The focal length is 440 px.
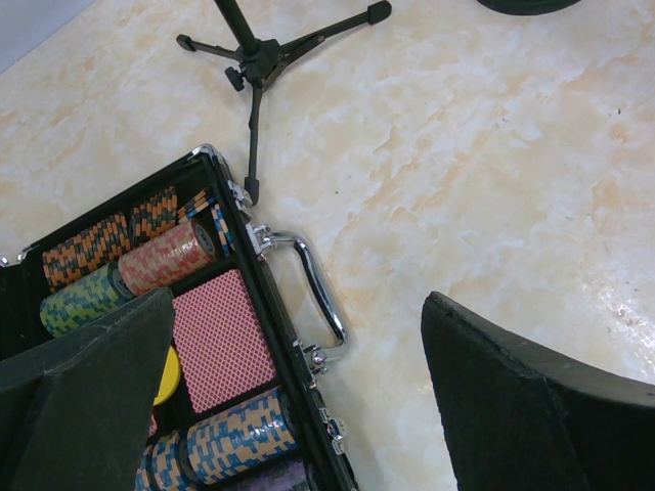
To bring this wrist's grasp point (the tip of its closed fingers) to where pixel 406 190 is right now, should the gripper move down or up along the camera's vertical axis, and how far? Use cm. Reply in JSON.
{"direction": "up", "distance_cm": 6.1}

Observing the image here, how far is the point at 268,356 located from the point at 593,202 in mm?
242

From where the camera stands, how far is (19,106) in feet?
1.61

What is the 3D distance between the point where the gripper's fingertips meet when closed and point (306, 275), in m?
0.19

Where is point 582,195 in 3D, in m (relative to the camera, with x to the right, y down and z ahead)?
(0.172, -0.034, 0.312)

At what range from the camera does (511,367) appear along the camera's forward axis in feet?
0.29

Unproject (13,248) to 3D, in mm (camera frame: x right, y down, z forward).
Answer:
(-319, 3, 422)

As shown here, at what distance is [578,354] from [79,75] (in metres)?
0.55

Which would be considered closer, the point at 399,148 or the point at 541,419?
the point at 541,419

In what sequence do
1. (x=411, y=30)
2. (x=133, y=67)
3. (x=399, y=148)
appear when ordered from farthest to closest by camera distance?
(x=133, y=67) → (x=411, y=30) → (x=399, y=148)

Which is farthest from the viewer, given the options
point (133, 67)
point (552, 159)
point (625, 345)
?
point (133, 67)

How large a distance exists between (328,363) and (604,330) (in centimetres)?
17.5

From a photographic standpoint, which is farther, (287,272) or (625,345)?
(287,272)

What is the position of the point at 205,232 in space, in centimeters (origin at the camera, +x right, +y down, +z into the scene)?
(-9.7, -1.0, 34.4)

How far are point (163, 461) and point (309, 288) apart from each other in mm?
152

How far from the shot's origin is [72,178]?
0.43m

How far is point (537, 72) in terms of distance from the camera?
34.9 centimetres

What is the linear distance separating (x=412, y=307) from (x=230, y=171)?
19.6 centimetres

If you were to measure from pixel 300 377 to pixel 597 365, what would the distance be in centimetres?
18.0

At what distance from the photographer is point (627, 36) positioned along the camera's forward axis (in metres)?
0.34

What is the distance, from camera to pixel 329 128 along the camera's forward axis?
0.38 meters

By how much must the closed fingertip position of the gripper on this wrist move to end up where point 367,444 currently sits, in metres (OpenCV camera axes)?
(0.038, 0.111, 0.144)

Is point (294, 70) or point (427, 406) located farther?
point (294, 70)

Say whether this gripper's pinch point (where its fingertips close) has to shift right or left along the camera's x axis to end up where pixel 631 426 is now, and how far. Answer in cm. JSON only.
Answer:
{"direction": "right", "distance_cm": 5.0}

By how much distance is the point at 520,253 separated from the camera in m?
0.31

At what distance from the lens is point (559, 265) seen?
0.30 metres

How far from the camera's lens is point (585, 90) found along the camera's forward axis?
335 mm
